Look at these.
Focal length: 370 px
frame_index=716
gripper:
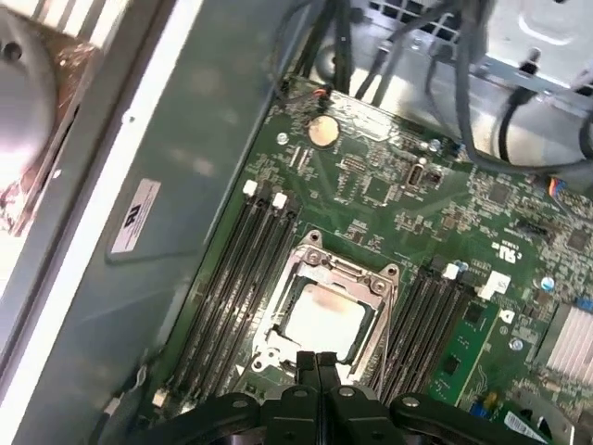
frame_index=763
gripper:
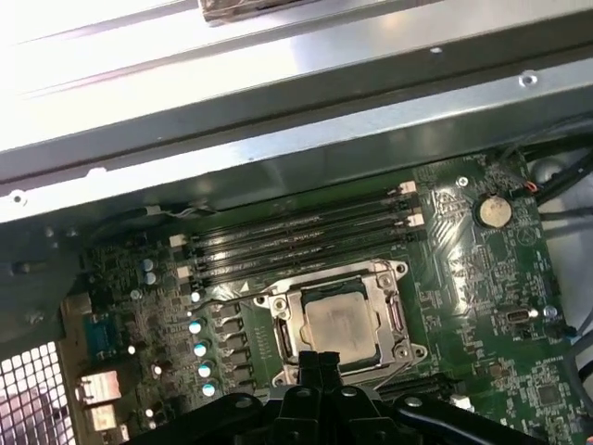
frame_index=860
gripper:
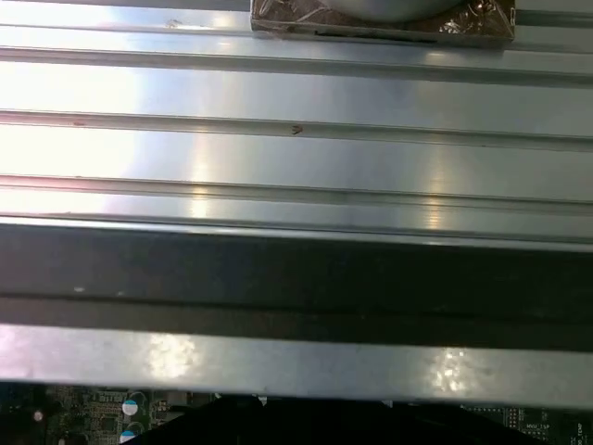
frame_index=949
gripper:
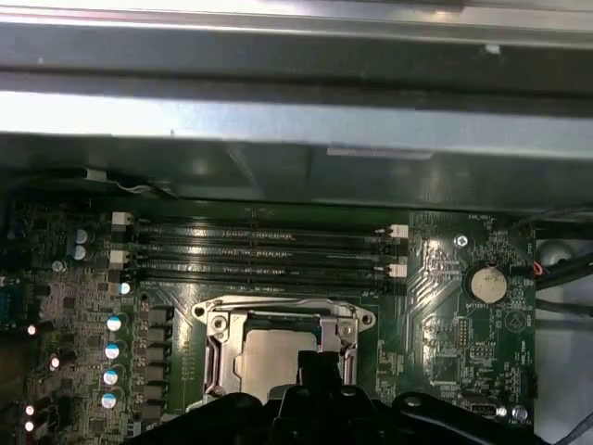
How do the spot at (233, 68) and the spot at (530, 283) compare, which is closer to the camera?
The spot at (233, 68)
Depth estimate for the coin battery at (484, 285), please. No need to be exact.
201 millimetres
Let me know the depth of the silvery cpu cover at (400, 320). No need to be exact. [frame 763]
232 millimetres
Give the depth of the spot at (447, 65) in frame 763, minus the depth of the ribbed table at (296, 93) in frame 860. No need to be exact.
-129 millimetres
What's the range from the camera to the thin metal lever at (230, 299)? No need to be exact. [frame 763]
243 millimetres
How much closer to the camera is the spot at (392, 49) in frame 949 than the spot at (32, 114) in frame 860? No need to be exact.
161 millimetres
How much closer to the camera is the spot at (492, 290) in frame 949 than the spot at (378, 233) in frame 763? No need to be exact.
38 millimetres
